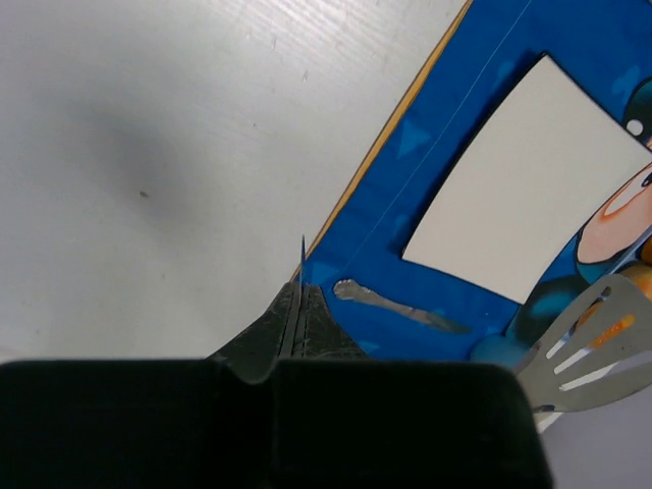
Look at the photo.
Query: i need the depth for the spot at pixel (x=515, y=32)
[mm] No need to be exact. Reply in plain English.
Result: I'd estimate 322 millimeters.
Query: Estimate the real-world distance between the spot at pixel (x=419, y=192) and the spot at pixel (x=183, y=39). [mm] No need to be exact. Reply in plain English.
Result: About 235 millimeters apart.
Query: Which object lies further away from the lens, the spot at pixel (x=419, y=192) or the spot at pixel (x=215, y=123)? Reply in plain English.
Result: Looks like the spot at pixel (x=419, y=192).
